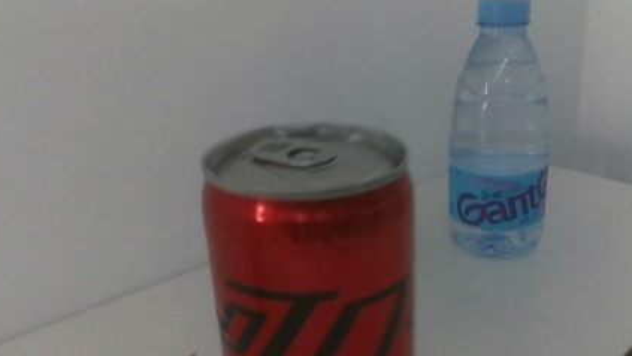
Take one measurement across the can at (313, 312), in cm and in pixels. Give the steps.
Physical size ≈ 5.6 cm
Endpoints: (217, 312), (411, 312)
Apparent size = 411 - 217 = 194 px
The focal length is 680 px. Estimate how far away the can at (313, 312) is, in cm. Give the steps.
Distance from the camera = focal length * physical size / apparent size = 680 * 5.6 / 194 = 19.6 cm
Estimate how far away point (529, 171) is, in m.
0.420
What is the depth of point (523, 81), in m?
0.402
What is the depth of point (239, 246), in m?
0.173
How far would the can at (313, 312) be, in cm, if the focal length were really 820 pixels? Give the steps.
Distance from the camera = focal length * physical size / apparent size = 820 * 5.6 / 194 = 23.7 cm
